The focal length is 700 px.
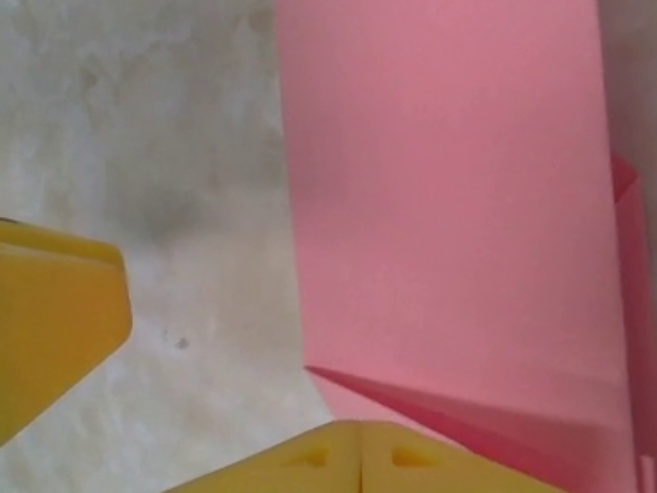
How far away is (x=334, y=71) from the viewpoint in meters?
0.156

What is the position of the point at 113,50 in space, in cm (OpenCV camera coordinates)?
(-7.7, -7.1, 24.8)

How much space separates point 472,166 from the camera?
0.427 ft

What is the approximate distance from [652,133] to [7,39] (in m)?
0.281

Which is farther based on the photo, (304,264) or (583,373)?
(304,264)

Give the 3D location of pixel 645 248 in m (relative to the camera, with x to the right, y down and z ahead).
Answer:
(0.058, 0.000, 0.126)

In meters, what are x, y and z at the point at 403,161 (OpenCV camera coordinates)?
(0.016, -0.018, 0.143)

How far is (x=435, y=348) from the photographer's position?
14.1 cm

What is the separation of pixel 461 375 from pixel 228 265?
0.091 meters

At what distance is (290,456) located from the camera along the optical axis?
0.081m

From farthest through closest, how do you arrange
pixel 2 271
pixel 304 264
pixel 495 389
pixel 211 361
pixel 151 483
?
pixel 151 483 → pixel 211 361 → pixel 304 264 → pixel 495 389 → pixel 2 271

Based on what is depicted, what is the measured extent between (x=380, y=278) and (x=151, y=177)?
0.366ft

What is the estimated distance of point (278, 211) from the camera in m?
0.193

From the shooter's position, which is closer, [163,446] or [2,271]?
[2,271]

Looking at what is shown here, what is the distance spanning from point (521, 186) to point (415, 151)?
2.6 cm

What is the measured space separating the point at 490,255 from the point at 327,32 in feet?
0.215

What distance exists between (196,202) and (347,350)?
0.080 m

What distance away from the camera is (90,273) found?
122 mm

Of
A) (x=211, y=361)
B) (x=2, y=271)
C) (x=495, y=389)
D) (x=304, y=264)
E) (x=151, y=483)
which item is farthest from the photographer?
(x=151, y=483)

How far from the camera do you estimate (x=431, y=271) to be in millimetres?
140

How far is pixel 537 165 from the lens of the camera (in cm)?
12.0

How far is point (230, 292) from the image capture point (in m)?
0.206

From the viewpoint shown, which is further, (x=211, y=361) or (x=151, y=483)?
(x=151, y=483)
